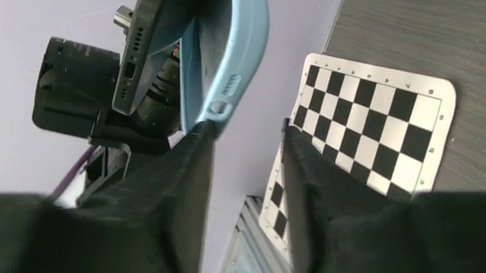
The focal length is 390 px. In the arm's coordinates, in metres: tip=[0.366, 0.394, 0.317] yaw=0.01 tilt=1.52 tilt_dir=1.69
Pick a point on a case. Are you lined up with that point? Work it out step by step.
Case: pixel (242, 8)
Going straight down, the gripper lands: right of the image
Gap right in the image ≈ 0.040 m, after correcting for the viewing angle (in raw pixels, the point is left of the landing spot)
Gap up in the image ≈ 0.021 m
Image right, in the arm's axes = (cos(yaw), sin(yaw)) = (cos(0.01), sin(0.01)) = (1.000, 0.010)
Image up, in the arm's axes = (-sin(yaw), cos(yaw)) = (-0.010, 1.000)
Move = gap right × image right + gap up × image up = 0.040 × (1.000, 0.010) + 0.021 × (-0.010, 1.000) = (0.040, 0.021) m
New position = tip + move = (0.366, 0.394) + (0.040, 0.021) = (0.406, 0.415) m
Length of the move = √(0.040² + 0.021²) = 0.045 m
Lined up (within 0.02 m)? 0.045 ≥ 0.02, so no
